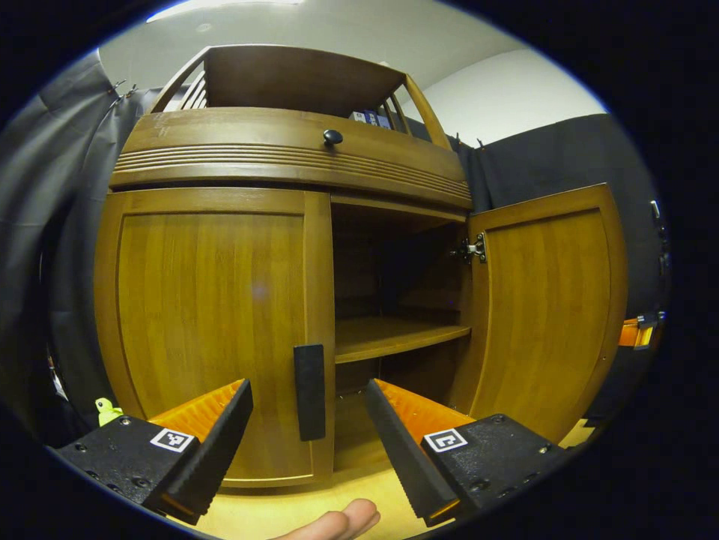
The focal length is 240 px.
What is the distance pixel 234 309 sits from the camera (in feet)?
0.68

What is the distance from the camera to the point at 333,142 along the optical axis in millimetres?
261

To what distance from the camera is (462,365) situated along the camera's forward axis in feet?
1.29

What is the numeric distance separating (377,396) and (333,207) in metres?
0.25

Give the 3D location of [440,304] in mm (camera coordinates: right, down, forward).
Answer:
(167, 76, 464)

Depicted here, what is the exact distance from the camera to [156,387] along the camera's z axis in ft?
0.50

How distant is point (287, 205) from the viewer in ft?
0.79

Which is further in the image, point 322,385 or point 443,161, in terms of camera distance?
point 443,161

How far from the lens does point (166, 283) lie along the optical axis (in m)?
0.18

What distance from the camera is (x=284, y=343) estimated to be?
230 millimetres

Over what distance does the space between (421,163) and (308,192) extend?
0.21 meters

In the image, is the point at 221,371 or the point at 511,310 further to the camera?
the point at 511,310

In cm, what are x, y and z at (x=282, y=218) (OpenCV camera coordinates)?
(-8.0, -6.2, 23.9)

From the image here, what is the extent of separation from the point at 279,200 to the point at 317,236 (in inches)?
2.40

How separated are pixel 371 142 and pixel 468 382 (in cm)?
48.5

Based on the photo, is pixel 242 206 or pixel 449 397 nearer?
pixel 242 206

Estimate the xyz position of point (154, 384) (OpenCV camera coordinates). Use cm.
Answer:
(-20.4, 13.9, 15.2)

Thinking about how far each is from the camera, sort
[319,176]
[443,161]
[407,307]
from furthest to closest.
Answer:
[407,307], [443,161], [319,176]

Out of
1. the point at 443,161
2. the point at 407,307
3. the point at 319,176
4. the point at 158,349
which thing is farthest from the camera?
the point at 407,307

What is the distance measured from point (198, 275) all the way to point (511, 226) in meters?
0.43

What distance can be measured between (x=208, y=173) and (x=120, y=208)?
110mm

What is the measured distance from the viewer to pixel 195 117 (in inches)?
7.86

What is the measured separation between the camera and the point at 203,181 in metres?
0.20
